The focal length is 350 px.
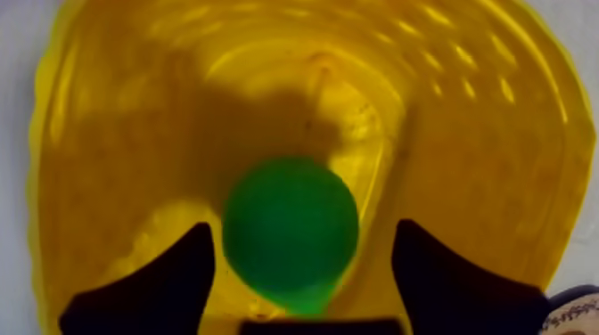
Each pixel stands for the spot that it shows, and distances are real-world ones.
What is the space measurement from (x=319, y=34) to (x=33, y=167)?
7.46 inches

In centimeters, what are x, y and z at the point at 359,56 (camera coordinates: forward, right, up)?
(16.7, 3.1, 5.8)

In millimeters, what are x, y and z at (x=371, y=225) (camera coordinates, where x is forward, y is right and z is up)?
(209, 45, -34)

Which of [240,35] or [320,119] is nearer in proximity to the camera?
[240,35]

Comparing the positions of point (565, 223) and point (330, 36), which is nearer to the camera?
point (565, 223)

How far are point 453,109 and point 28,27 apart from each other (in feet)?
0.840

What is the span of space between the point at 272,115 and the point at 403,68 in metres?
0.073

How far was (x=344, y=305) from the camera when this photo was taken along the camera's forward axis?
0.731ft

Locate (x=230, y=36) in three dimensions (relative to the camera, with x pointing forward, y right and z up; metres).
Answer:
(0.155, -0.033, 0.064)

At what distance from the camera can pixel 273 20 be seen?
0.500ft

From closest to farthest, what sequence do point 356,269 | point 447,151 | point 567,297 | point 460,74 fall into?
point 460,74
point 447,151
point 356,269
point 567,297

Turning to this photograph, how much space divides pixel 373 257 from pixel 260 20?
155mm

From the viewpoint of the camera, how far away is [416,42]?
15.2 cm

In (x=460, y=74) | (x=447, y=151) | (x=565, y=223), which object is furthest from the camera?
(x=447, y=151)

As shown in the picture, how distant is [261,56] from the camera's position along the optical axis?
6.47 inches

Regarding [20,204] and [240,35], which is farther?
[20,204]

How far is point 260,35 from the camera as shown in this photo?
0.514ft

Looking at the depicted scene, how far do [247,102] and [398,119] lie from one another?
0.274 feet

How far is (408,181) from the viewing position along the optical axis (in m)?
0.195

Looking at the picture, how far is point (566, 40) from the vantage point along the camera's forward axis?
7.74 inches

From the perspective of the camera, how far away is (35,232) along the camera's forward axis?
179mm

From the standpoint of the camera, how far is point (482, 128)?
153 mm

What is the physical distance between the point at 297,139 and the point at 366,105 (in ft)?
0.139
